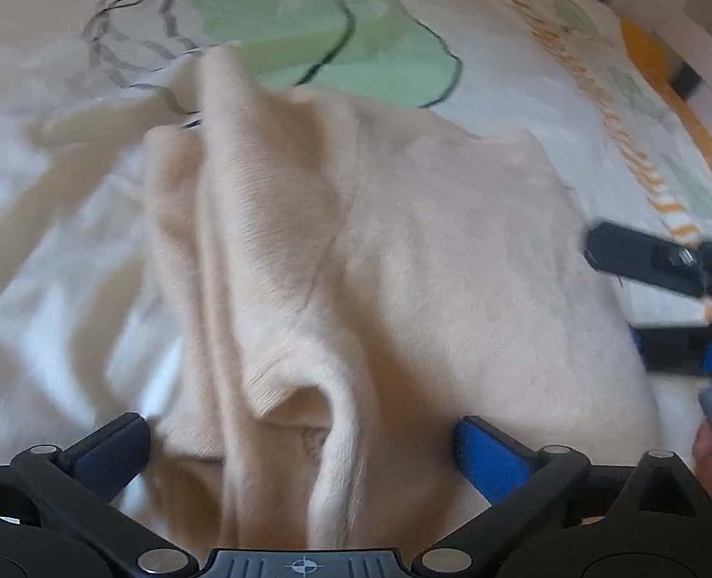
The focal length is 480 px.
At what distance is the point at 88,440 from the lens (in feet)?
0.299

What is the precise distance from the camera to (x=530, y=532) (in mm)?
70

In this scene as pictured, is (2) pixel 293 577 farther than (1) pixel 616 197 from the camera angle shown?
No

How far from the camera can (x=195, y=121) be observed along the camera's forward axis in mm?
201

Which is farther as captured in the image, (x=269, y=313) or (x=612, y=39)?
(x=612, y=39)

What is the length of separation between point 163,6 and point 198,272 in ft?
0.741

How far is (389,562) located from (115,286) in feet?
0.391

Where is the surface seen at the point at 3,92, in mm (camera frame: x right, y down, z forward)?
(-149, -89, 154)

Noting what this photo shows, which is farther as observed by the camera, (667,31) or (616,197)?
(667,31)

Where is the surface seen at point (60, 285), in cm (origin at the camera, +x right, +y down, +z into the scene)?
(-9.0, -0.2, 12.8)

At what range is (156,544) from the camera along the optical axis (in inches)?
2.40

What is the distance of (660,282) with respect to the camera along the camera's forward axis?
0.134 meters

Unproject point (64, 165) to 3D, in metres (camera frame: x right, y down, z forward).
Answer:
(-0.106, -0.047, 0.149)

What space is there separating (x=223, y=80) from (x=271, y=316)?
84 mm

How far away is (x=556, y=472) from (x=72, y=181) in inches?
6.82

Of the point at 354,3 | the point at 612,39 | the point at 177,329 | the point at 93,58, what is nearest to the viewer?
the point at 177,329

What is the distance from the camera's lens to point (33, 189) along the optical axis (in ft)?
0.451

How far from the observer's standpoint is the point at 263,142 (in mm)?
141

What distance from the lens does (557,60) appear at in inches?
23.96

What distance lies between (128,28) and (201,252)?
180 mm

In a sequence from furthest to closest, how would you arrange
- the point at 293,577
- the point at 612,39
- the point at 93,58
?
the point at 612,39, the point at 93,58, the point at 293,577

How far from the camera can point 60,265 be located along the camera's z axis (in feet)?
0.430

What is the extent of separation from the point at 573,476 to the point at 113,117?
0.669ft
